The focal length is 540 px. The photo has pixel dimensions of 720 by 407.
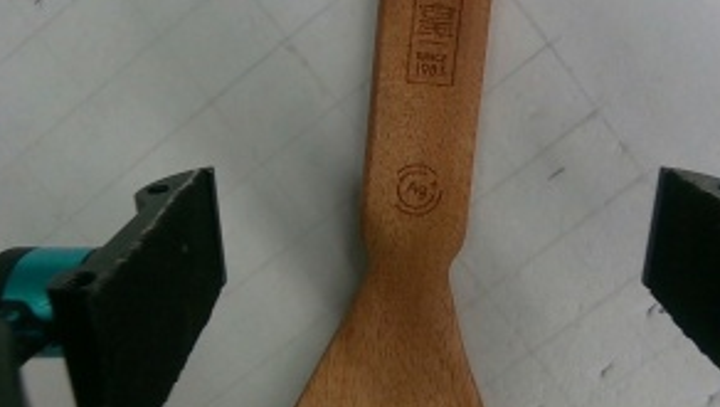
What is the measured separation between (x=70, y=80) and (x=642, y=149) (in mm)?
129

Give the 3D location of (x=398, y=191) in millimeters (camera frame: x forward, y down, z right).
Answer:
(116, -3, 8)

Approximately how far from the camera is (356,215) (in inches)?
4.81

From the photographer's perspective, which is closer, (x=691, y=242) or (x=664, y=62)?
(x=691, y=242)

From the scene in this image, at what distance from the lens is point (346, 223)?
4.82 inches

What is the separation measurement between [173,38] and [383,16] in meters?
0.047

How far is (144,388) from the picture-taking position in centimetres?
7.0

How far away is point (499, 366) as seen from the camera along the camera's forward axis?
12.5 centimetres

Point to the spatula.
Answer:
(427, 186)

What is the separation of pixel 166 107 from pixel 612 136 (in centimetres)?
10.0

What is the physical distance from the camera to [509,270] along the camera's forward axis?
0.399 feet

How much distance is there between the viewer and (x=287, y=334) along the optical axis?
0.419 ft

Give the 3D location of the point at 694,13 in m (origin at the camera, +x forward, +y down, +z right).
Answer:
(0.110, -0.041, 0.072)

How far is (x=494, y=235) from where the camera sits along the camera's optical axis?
12.1 centimetres

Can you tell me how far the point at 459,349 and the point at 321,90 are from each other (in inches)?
2.59

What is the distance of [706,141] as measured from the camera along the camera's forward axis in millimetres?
114

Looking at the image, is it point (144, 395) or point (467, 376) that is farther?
point (467, 376)
